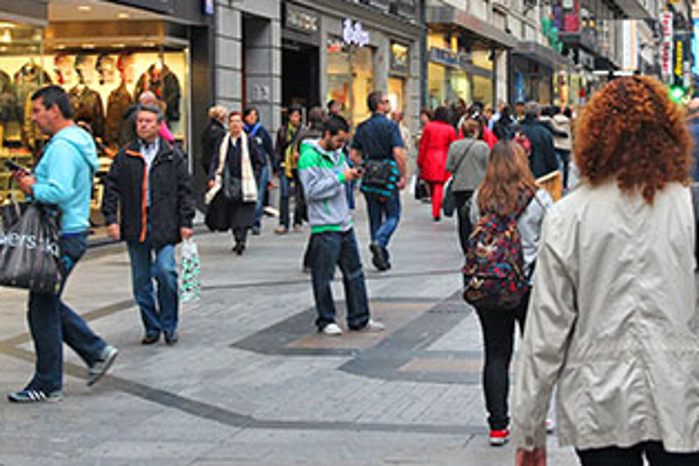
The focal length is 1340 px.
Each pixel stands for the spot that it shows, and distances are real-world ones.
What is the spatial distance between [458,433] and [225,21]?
14904mm

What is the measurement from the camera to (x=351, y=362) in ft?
29.1

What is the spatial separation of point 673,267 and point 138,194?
21.3 feet

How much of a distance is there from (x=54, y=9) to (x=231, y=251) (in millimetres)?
4700

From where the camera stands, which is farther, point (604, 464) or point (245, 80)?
point (245, 80)

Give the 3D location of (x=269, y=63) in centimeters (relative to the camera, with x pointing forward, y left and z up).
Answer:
(2284, 136, 289)

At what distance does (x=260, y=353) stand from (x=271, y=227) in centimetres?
1051

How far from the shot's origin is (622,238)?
3378 millimetres

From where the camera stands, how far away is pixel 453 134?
60.2ft

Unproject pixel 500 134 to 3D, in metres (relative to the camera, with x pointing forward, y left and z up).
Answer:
(23.50, -2.66, 1.74)

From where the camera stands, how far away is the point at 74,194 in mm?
7823

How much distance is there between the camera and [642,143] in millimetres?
3424

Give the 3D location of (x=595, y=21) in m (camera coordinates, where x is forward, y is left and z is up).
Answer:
(65.08, -12.14, 10.44)

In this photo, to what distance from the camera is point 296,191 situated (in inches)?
732

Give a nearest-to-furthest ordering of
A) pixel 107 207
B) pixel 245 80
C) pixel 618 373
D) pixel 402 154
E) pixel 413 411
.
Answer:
pixel 618 373, pixel 413 411, pixel 107 207, pixel 402 154, pixel 245 80

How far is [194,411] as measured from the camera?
24.7 ft

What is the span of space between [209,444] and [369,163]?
7276 millimetres

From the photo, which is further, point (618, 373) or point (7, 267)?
point (7, 267)

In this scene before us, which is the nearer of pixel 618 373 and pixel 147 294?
pixel 618 373

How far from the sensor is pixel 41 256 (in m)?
7.46

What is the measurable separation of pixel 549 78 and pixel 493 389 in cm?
4986

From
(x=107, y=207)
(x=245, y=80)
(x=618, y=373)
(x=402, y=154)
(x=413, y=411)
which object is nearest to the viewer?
(x=618, y=373)

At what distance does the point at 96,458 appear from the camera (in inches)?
256
